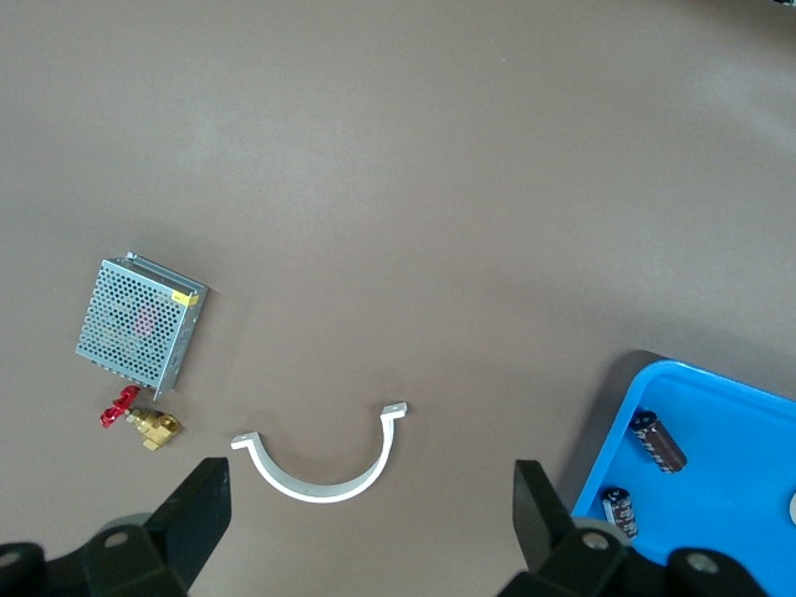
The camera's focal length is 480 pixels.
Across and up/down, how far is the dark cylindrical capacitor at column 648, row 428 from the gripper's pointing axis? 0.261 meters right; 0.093 meters down
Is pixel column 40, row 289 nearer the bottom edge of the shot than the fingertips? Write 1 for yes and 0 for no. 0
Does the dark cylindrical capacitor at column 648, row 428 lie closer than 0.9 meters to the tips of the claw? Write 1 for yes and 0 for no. 1
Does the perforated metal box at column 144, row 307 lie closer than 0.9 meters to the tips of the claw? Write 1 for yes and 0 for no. 1
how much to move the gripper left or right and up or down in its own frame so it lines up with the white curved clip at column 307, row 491 0.097 meters left; 0.182 meters down
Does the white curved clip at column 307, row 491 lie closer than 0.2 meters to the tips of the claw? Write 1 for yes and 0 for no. 0
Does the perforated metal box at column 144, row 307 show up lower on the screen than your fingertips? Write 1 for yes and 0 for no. 0
